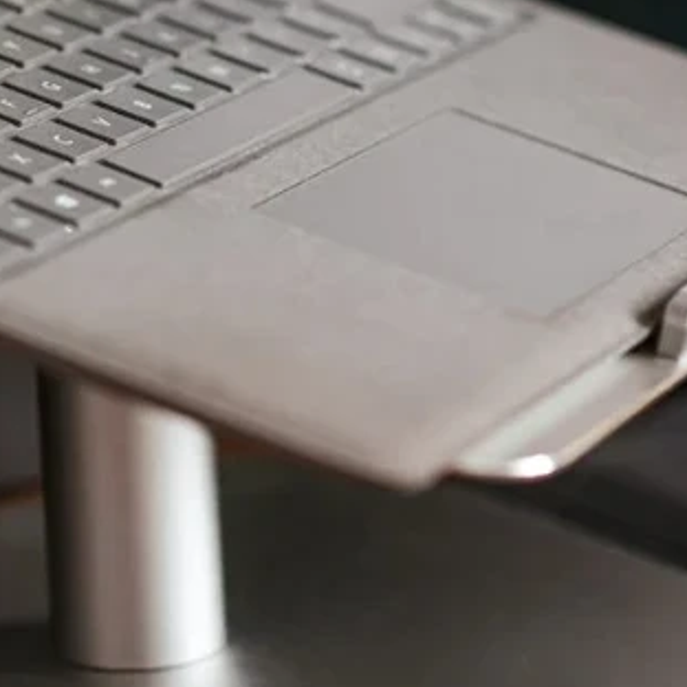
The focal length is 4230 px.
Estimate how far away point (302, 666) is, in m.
0.978
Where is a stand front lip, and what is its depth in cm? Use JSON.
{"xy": [679, 342], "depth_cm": 90.0}
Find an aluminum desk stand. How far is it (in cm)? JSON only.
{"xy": [131, 670], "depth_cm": 97.6}
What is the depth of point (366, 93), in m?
0.987
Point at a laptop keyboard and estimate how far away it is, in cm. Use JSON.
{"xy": [49, 78], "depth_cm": 95.6}
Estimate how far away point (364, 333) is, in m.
0.869
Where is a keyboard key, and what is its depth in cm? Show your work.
Pixel: (230, 128)
Opposite edges: (115, 168), (342, 86)
Size in the image = sqrt((342 - 115)^2 + (168 - 86)^2) = 241 px
Physical size: about 5.4 cm
Depth = focal length * physical size / size in the image = 4230 * 5.4 / 241 = 94.8 cm
